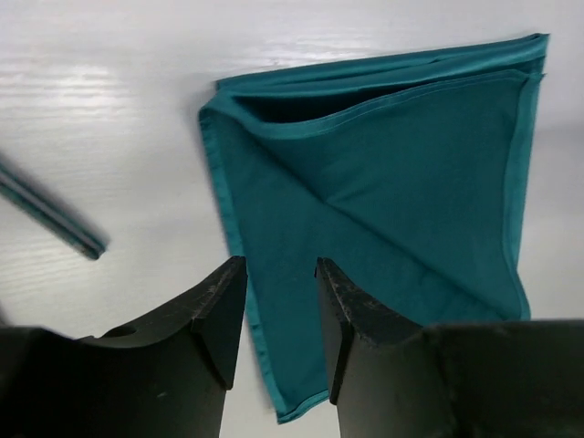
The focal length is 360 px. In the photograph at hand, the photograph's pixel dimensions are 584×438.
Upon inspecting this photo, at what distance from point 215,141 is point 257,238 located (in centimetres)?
6.6

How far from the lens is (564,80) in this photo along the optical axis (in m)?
0.273

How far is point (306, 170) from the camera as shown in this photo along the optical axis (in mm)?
221

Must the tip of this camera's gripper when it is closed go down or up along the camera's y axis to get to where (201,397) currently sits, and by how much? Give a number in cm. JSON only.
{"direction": "down", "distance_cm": 2.3}

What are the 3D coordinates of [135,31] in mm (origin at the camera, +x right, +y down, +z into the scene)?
(-77, -93, 171)

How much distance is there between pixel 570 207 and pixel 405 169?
195 millimetres

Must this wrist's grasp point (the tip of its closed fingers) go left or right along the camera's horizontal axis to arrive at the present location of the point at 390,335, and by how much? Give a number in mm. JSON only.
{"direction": "right", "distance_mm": 24}

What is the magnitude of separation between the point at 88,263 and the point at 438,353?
0.690 feet

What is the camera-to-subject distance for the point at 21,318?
0.197 metres

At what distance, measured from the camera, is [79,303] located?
0.672 feet

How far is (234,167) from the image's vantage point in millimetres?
206

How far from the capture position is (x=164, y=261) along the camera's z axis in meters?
0.214

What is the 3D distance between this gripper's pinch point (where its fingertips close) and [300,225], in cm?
8.8

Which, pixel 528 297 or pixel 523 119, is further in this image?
pixel 528 297

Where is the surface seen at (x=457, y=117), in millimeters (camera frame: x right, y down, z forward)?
(113, -74, 246)

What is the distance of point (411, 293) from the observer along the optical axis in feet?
0.949

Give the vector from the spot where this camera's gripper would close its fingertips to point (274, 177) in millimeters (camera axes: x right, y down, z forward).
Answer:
(-7, -45, 68)

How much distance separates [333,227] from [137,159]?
129 millimetres

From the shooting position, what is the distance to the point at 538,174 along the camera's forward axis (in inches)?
11.71

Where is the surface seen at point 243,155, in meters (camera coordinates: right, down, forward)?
(-0.030, -0.039, 0.205)

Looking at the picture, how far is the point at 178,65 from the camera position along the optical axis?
0.182 m

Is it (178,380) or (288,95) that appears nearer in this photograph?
(178,380)

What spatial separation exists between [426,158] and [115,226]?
0.673 ft

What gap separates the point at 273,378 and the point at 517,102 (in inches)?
10.72

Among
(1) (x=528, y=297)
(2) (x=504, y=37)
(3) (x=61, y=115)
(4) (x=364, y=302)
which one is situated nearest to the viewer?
(4) (x=364, y=302)

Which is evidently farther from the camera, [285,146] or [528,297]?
[528,297]

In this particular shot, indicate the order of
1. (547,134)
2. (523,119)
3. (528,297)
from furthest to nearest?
1. (528,297)
2. (547,134)
3. (523,119)
